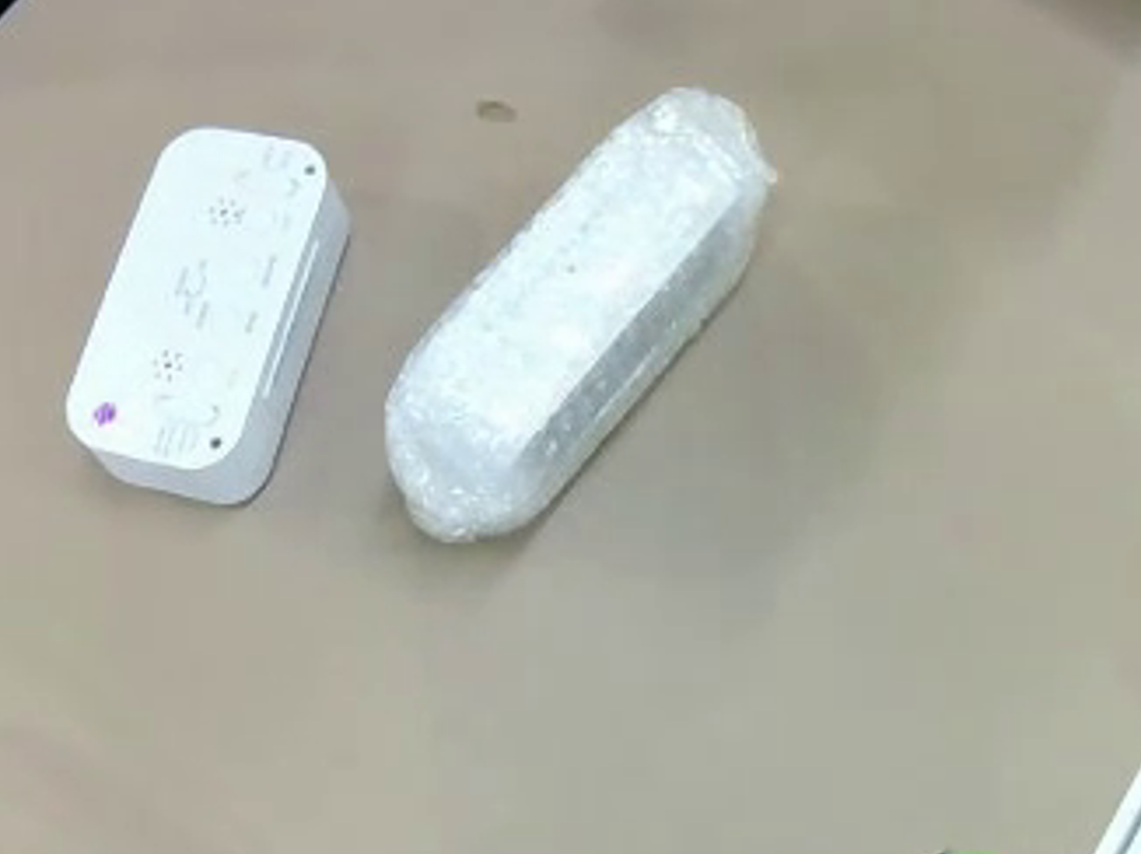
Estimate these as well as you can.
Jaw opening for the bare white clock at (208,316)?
Approx. 80 mm.
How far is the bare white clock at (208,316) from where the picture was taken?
Approx. 445 mm.
